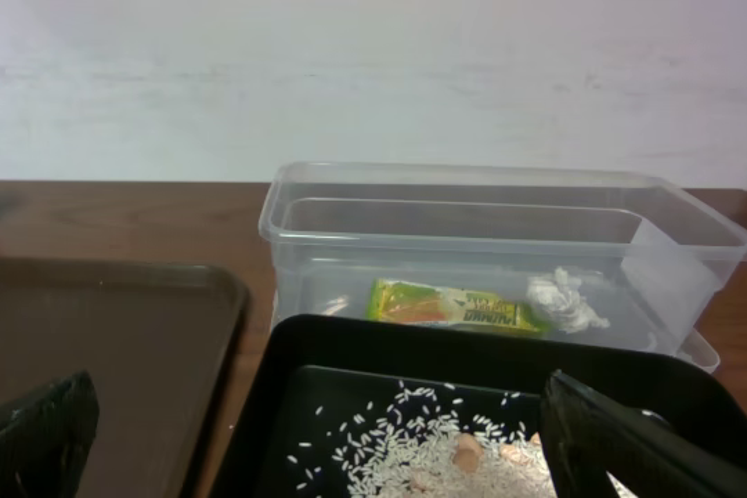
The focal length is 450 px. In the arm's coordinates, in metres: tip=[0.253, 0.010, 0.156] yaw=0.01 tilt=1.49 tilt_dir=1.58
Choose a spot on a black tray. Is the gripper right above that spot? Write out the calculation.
Black tray: at (338, 360)
Spot straight below the gripper: below the picture
Gap right in the picture ≈ 0.012 m
Gap up in the picture ≈ 0.176 m
Picture right, in the arm's axes = (cos(yaw), sin(yaw)) = (cos(0.01), sin(0.01)) = (1.000, 0.010)
Picture up, in the arm's axes = (-sin(yaw), cos(yaw)) = (-0.010, 1.000)
Move = gap right * picture right + gap up * picture up = 0.012 * (1.000, 0.010) + 0.176 * (-0.010, 1.000) = (0.010, 0.176) m
Target = tip + move = (0.253, 0.010) + (0.010, 0.176) = (0.263, 0.186) m
Distance to move = sqrt(0.010^2 + 0.176^2) = 0.176 m
Lined up (within 0.02 m)? 0.176 >= 0.02, so no
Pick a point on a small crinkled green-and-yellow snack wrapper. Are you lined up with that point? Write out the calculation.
Small crinkled green-and-yellow snack wrapper: at (408, 303)
Spot straight below the gripper: below the picture
Gap right in the picture ≈ 0.064 m
Gap up in the picture ≈ 0.196 m
Picture right, in the arm's axes = (cos(yaw), sin(yaw)) = (cos(0.01), sin(0.01)) = (1.000, 0.010)
Picture up, in the arm's axes = (-sin(yaw), cos(yaw)) = (-0.010, 1.000)
Move = gap right * picture right + gap up * picture up = 0.064 * (1.000, 0.010) + 0.196 * (-0.010, 1.000) = (0.062, 0.197) m
Target = tip + move = (0.253, 0.010) + (0.062, 0.197) = (0.315, 0.207) m
Distance to move = sqrt(0.062^2 + 0.197^2) = 0.207 m
Lined up (within 0.02 m)? 0.207 >= 0.02, so no
